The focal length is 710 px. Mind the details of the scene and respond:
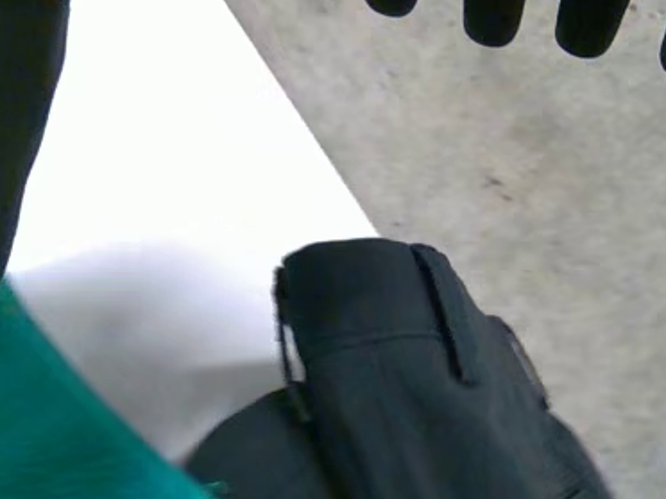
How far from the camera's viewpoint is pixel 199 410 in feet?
0.985

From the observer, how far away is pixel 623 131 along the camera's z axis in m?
0.540

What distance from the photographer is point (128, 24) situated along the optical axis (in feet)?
1.445

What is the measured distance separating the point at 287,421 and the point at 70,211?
0.144m

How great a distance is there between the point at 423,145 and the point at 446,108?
36 mm

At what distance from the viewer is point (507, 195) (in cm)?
57.9

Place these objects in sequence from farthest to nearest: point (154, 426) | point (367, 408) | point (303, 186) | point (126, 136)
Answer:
point (303, 186), point (126, 136), point (154, 426), point (367, 408)

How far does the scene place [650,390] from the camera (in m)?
0.579

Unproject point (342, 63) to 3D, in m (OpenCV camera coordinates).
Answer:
(0.009, -0.154, 0.596)

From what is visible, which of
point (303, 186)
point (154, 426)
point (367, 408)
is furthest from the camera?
point (303, 186)

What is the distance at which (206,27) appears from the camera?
547 millimetres

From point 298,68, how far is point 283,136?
0.085 m

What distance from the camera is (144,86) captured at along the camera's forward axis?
0.415 metres

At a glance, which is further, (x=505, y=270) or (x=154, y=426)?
(x=505, y=270)

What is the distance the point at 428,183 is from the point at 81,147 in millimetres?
329

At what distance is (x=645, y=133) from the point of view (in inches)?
21.06

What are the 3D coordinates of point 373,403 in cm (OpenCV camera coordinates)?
(1.2, 4.6, 20.9)

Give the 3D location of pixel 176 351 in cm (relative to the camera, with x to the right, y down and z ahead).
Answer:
(-6.8, 4.5, 30.9)

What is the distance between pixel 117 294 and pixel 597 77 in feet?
1.330

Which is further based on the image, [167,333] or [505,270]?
[505,270]

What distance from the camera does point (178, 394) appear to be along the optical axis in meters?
0.295

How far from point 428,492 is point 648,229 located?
42.5 centimetres

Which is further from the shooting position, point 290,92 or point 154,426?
point 290,92
